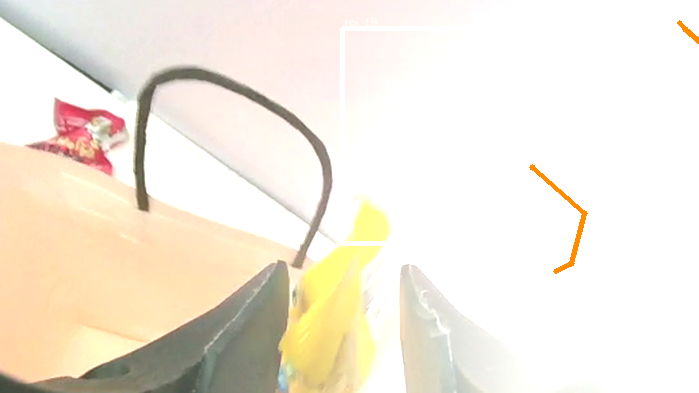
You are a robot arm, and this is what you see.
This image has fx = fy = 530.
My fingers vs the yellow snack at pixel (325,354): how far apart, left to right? left by 0.004 meters
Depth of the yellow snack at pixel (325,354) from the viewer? around 0.147 meters
